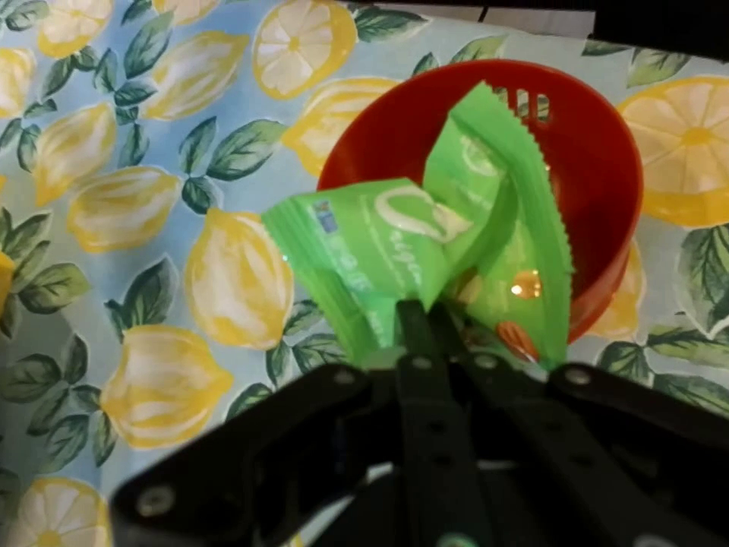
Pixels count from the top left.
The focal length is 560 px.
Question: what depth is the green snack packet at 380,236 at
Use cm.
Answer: 16.5

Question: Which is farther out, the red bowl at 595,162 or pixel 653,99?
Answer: pixel 653,99

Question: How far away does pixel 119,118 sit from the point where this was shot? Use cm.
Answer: 39.0

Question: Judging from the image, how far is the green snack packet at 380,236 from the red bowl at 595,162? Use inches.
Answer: 4.6

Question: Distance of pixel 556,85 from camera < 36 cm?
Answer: Yes

